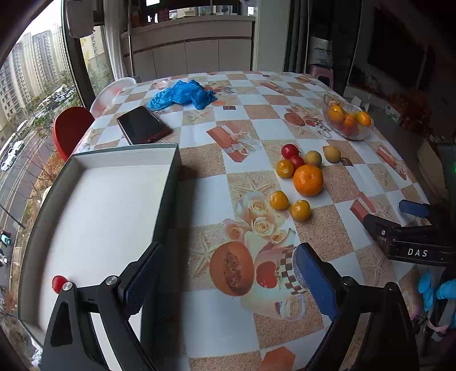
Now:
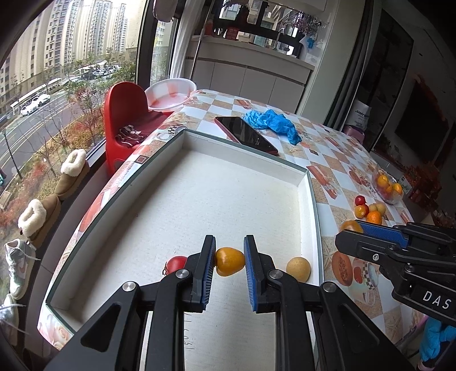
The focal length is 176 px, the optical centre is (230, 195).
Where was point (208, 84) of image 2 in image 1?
[153, 71]
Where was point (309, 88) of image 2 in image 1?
[256, 39]
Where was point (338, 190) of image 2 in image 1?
[253, 147]
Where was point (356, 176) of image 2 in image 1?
[298, 117]
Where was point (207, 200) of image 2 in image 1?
[84, 219]
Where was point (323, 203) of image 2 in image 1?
[216, 174]
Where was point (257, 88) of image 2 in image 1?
[203, 57]
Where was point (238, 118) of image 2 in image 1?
[140, 108]
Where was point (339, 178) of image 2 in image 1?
[262, 128]
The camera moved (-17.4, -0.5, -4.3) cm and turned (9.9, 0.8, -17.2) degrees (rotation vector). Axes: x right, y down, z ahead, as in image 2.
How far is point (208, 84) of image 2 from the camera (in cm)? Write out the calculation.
Match in image 1: (153, 71)
Lens distortion: too large to triangulate
Depth by eye ~ 140.0 cm
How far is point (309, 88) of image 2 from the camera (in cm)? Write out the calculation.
Match in image 1: (256, 39)
Lens distortion: too large to triangulate
Depth by eye ~ 128.1 cm
